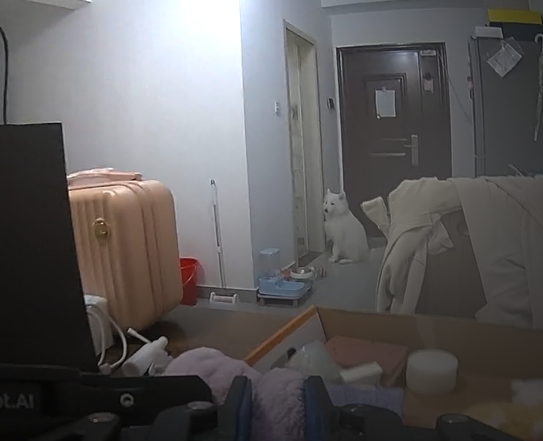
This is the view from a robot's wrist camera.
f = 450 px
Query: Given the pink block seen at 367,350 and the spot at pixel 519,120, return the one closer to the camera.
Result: The pink block seen at 367,350
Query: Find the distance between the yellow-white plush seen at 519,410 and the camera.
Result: Approximately 0.31 m
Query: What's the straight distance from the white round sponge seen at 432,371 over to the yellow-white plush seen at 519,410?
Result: Approximately 0.14 m
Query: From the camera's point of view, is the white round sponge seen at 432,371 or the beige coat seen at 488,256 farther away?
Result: The beige coat
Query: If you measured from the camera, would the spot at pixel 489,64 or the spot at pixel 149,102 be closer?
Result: The spot at pixel 489,64
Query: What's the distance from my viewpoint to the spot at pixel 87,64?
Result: Approximately 3.25 m
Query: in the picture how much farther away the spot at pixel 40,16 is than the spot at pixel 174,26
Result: Approximately 0.49 m
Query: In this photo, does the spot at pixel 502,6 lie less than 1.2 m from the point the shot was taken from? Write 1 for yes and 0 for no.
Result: 0
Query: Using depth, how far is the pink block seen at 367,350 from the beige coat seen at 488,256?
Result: Approximately 0.67 m
